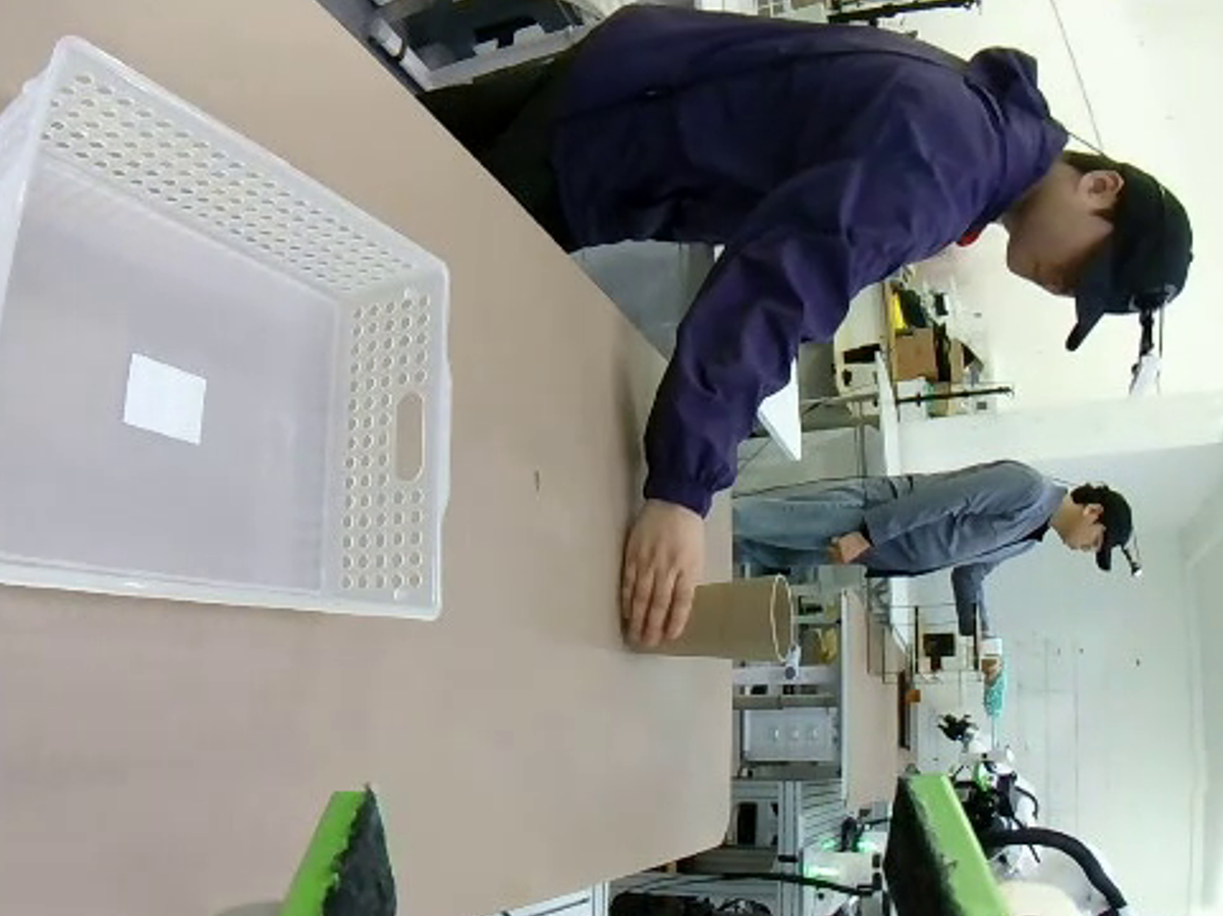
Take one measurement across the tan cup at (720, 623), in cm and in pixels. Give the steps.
Physical size ~ 7.6 cm
Edges: (720, 583), (720, 657)
Apparent size = 657 - 583 = 74 px
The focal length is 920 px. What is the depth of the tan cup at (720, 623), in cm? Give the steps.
Depth = focal length * physical size / apparent size = 920 * 7.6 / 74 = 94.5 cm
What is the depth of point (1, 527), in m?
0.329
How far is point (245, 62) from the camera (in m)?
0.468
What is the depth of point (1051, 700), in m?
4.255
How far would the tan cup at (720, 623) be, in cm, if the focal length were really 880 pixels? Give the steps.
Depth = focal length * physical size / apparent size = 880 * 7.6 / 74 = 90.4 cm
